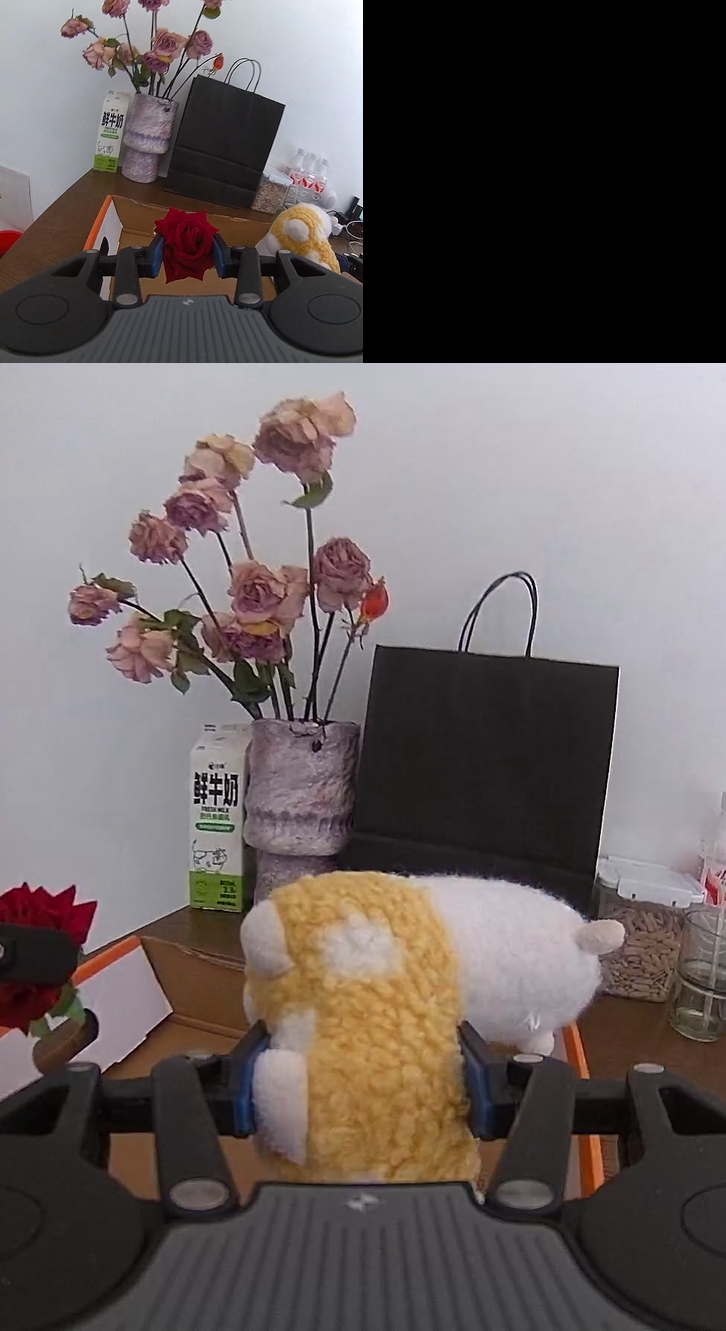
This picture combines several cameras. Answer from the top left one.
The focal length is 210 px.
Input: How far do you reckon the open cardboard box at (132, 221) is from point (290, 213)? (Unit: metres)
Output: 0.275 metres
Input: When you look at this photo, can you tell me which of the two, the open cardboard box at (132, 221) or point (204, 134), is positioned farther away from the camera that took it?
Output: point (204, 134)
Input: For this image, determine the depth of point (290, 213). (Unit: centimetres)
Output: 18.0 centimetres
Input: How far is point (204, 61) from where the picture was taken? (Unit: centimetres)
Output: 54.7 centimetres
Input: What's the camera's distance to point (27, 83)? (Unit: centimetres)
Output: 58.0 centimetres
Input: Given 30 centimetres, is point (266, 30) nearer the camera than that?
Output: no
